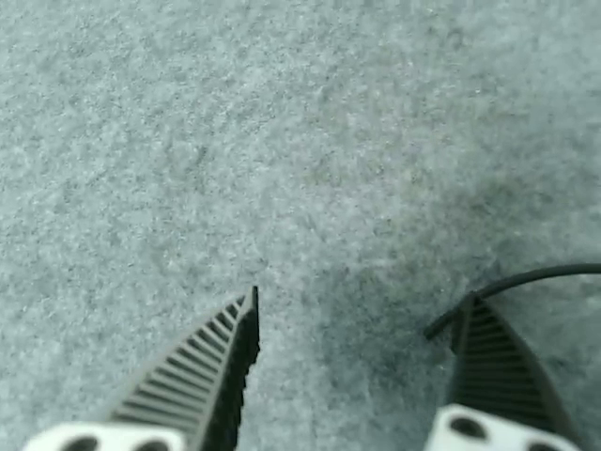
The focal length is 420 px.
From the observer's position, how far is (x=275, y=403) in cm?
15.3

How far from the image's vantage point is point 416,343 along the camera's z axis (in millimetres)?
146

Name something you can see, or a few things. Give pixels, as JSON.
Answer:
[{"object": "black cable", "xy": [535, 274]}]

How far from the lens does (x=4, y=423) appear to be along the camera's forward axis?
179 mm

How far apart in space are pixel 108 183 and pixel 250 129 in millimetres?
75

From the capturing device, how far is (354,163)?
173 mm

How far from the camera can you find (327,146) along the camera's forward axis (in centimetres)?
17.9

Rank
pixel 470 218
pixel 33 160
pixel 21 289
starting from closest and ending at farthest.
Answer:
pixel 470 218
pixel 21 289
pixel 33 160

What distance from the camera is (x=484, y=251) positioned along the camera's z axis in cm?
15.0

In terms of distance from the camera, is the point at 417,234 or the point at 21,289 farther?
the point at 21,289

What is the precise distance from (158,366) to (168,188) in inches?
4.84

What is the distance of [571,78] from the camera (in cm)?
16.2

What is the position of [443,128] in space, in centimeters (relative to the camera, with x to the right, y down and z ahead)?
(5.8, -3.9, 16.8)

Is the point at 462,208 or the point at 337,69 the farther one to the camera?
the point at 337,69

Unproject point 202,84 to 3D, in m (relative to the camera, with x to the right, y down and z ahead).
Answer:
(-0.047, -0.070, 0.209)

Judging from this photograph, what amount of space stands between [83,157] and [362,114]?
142 millimetres

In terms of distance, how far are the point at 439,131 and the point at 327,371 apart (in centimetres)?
10.2

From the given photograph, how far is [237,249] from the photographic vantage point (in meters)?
0.18
